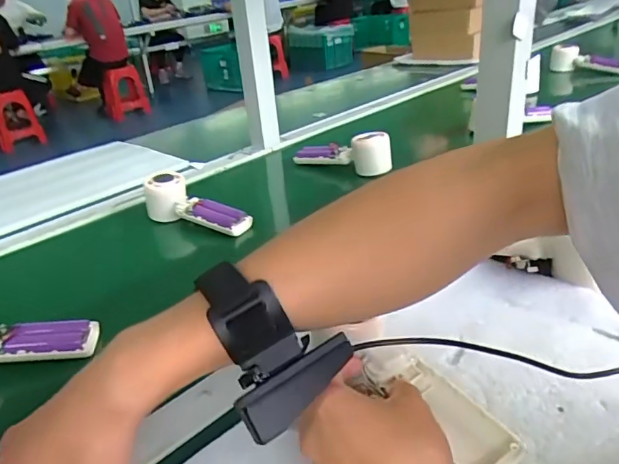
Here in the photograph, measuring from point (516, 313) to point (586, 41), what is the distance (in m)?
1.970

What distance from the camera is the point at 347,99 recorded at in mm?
1532

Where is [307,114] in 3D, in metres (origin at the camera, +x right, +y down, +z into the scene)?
(-0.007, -0.345, 1.454)

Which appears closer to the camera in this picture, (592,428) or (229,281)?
(229,281)

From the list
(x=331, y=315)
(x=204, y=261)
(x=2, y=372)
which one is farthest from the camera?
(x=204, y=261)

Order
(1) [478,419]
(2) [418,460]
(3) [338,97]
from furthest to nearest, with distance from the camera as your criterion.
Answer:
(3) [338,97]
(1) [478,419]
(2) [418,460]

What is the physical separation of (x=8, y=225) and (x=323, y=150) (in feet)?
1.600

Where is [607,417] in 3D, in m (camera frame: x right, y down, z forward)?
(0.192, 0.121, 0.336)

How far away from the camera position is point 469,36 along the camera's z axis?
142.5cm

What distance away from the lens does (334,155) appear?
31.08 inches

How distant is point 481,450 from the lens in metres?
0.318

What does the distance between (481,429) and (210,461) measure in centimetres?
17.3

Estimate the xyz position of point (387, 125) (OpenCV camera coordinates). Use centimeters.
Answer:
(17.9, -24.5, 115.5)

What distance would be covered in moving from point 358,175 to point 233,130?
23.09 inches

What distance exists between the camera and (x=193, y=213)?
25.38 inches

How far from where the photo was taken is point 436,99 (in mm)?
1217

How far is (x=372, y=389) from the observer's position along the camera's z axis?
34.0cm

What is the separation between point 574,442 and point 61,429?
0.300m

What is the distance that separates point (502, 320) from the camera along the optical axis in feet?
1.410

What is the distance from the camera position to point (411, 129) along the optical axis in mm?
1190

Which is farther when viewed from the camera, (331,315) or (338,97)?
(338,97)

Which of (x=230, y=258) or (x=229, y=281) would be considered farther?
(x=230, y=258)

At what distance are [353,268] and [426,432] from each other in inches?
3.45
